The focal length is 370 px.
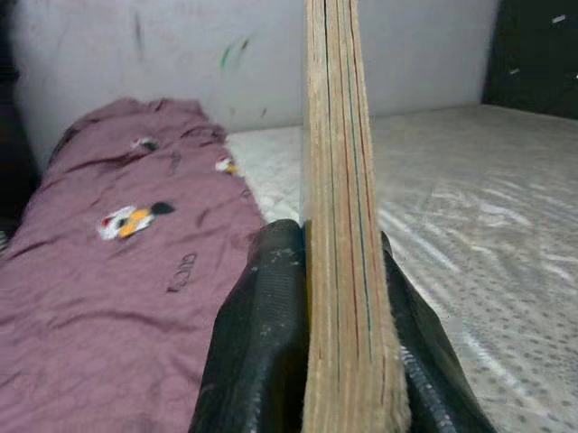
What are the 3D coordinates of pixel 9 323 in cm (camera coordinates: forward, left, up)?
(44.0, 34.1, -12.9)

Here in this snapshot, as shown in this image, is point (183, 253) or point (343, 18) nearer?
point (343, 18)

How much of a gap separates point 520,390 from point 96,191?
815mm

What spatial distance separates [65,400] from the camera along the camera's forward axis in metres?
0.336

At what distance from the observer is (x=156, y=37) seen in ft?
3.807

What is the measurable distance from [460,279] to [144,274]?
441mm

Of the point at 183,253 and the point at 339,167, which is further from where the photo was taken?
the point at 183,253

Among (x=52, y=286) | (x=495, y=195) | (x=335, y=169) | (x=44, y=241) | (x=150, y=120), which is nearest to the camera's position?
(x=335, y=169)

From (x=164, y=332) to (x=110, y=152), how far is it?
69.0 cm

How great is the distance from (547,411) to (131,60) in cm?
130.1

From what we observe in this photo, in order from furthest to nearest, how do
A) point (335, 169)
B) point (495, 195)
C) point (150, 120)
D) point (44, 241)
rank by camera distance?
point (150, 120) → point (495, 195) → point (44, 241) → point (335, 169)

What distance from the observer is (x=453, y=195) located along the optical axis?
759 mm

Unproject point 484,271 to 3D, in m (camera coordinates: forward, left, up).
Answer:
(0.517, -0.273, -0.079)

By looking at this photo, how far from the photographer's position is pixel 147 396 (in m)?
0.334

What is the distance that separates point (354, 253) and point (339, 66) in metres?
0.047

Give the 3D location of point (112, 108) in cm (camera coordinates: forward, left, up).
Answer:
(113.9, 56.2, 33.8)

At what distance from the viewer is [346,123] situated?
79mm

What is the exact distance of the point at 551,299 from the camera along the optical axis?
0.458 metres

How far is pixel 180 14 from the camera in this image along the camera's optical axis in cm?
116.0

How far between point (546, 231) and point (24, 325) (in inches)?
30.48

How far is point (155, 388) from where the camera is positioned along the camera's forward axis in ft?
1.124

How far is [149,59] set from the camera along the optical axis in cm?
117.6

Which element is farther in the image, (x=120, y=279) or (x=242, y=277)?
(x=120, y=279)
